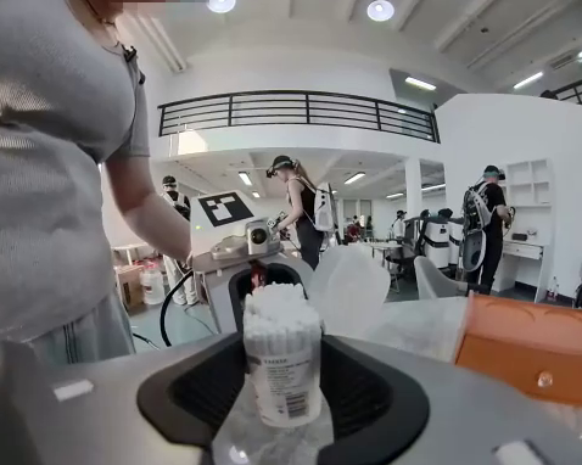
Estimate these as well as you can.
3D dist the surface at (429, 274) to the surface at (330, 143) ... 3.0 m
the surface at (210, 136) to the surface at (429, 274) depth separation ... 2.3 m
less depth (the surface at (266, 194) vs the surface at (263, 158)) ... the surface at (263, 158)
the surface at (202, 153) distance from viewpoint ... 3.1 m
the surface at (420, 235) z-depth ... 2.4 m
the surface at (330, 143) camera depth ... 3.2 m
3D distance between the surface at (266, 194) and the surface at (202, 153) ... 3.5 m
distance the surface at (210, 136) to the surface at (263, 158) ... 1.4 m
